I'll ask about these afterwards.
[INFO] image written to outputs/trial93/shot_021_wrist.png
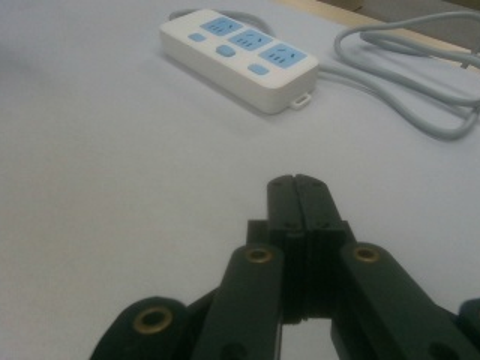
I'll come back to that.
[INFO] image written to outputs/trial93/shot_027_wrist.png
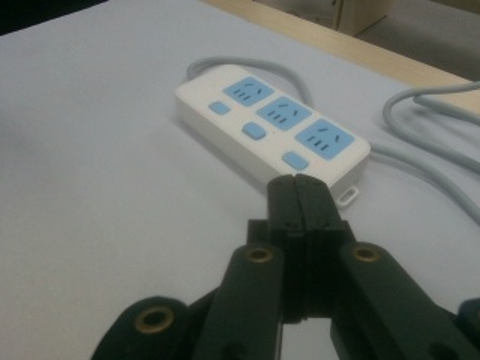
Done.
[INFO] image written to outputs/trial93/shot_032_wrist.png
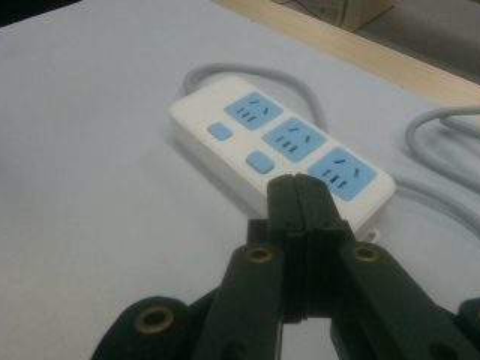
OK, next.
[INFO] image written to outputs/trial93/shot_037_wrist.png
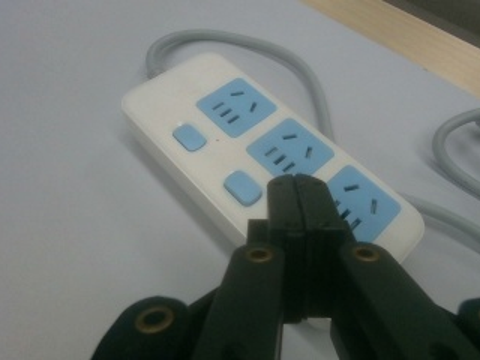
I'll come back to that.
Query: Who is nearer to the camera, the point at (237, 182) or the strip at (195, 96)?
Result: the point at (237, 182)
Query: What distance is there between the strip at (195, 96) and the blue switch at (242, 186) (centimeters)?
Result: approx. 6.6 cm
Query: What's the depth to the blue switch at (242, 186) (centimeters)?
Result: approx. 15.7 cm
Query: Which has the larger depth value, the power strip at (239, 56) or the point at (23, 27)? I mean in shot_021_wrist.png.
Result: the point at (23, 27)
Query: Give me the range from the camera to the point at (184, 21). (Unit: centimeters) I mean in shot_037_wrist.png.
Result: approx. 27.5 cm
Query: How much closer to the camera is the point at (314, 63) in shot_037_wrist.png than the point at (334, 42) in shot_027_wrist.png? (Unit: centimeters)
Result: 18.3 cm
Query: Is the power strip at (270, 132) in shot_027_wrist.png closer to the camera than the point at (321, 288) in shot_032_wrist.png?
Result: no
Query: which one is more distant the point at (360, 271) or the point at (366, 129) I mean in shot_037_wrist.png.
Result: the point at (366, 129)
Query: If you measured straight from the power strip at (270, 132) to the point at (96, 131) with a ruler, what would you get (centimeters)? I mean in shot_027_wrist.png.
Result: approx. 16.2 cm
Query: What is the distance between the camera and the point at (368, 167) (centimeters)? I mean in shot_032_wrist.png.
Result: approx. 20.9 cm
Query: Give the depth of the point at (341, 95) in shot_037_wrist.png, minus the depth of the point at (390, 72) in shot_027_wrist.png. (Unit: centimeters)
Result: -14.5 cm
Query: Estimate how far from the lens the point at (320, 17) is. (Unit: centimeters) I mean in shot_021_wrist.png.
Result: approx. 41.9 cm
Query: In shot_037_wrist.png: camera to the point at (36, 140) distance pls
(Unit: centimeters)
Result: approx. 21.0 cm
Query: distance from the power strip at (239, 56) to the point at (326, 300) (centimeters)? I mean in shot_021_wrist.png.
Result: approx. 26.6 cm
